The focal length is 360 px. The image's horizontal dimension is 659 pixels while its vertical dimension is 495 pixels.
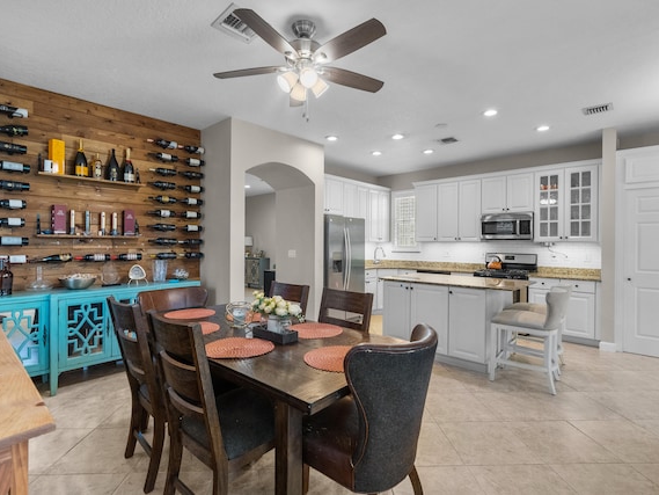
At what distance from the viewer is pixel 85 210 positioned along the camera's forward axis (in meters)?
3.58

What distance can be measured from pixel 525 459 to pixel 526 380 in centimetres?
139

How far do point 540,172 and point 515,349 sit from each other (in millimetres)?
2923

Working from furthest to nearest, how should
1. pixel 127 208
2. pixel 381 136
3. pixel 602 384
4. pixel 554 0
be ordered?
1. pixel 381 136
2. pixel 127 208
3. pixel 602 384
4. pixel 554 0

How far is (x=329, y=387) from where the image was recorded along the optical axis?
4.40 ft

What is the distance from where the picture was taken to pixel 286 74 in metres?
2.29

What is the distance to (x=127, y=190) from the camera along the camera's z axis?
152 inches

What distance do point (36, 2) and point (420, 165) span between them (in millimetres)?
5411

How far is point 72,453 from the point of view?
217cm

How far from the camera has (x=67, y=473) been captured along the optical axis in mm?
1987

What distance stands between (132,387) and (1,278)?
179 centimetres

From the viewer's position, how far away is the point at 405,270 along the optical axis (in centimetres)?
682

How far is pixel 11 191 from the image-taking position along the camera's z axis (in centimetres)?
313

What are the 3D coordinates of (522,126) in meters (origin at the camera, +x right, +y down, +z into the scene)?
(2.33, -1.45, 4.30)

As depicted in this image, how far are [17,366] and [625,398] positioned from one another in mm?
4081

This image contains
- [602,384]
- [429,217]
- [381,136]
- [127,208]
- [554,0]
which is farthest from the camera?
[429,217]

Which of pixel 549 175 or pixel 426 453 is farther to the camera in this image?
pixel 549 175

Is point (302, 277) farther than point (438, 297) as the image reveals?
Yes

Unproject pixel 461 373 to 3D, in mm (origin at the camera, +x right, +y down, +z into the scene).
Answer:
(1302, 1244, 3517)

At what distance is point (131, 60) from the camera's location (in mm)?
2782

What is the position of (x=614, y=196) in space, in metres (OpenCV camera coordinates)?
(3.40, -0.61, 4.27)

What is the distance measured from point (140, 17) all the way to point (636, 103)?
4502mm

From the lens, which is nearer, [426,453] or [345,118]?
[426,453]
